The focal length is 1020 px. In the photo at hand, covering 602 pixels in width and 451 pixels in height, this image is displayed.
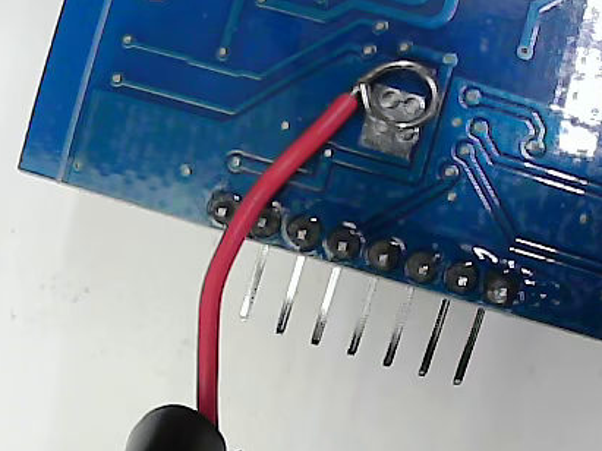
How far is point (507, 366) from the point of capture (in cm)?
21.3

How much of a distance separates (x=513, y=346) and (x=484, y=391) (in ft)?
0.039

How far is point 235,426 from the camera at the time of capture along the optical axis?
0.220 m

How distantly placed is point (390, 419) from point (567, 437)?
4.0cm

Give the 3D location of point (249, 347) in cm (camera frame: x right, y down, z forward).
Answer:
(-1.1, 2.7, 21.9)

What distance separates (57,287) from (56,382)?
2.2cm

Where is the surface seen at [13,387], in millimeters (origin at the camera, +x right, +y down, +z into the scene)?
(-67, 38, 225)

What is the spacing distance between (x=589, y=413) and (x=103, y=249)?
0.114m

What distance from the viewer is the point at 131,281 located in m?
0.220

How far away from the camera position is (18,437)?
22.6cm

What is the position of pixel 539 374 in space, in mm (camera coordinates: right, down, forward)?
(52, 32, 212)

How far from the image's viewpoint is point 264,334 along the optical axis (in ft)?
0.716

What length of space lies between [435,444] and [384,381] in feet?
0.060

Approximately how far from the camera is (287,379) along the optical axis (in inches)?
8.60

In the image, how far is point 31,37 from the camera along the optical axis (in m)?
0.219

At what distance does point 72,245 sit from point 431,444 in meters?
0.091

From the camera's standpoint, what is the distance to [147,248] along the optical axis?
8.65 inches

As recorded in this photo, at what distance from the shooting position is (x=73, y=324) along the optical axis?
22.3cm
